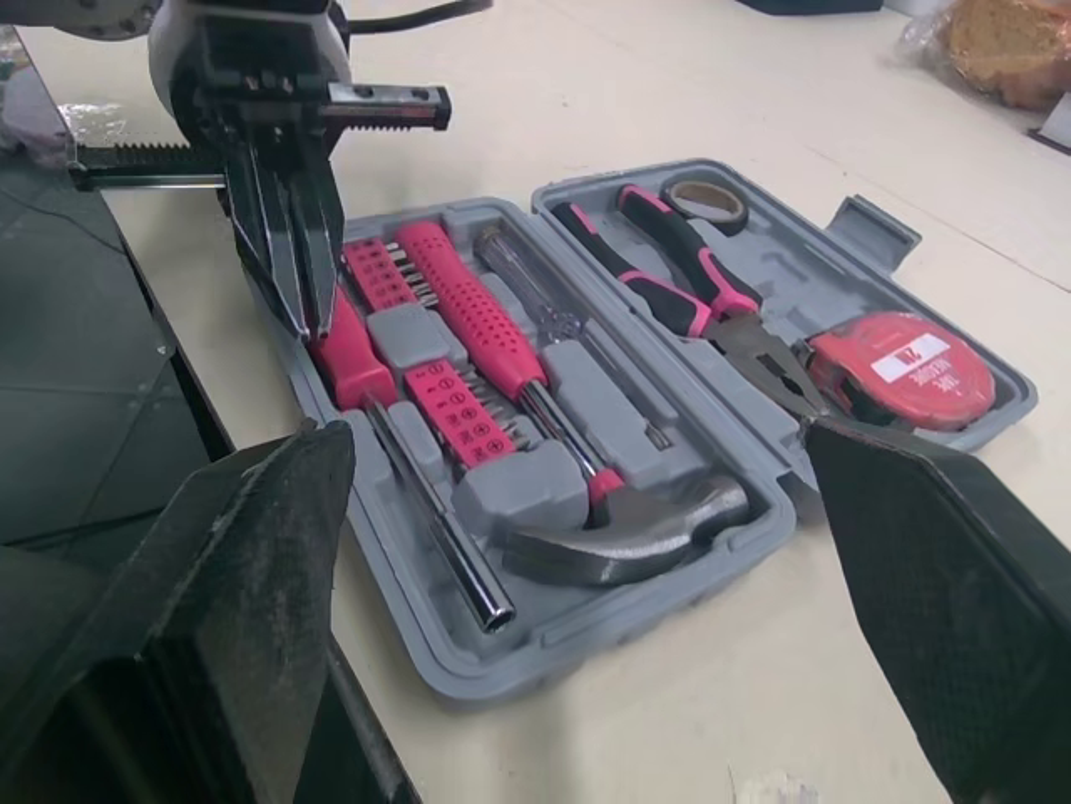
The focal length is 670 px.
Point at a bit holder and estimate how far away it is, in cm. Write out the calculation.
Pixel: (445, 402)
Edges: (435, 432), (476, 397)
Apparent size = √((476 − 435)² + (432 − 397)²) = 54 px
True size ≈ 1.8 cm
Distance from the camera = focal length × true size / apparent size = 670 × 1.8 / 54 = 22.3 cm
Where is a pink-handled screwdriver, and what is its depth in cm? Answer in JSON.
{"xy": [348, 360], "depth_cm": 21.8}
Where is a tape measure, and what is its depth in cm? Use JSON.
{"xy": [896, 369], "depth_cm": 24.0}
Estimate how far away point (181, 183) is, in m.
0.235
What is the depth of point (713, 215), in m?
0.329
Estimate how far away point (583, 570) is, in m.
0.182
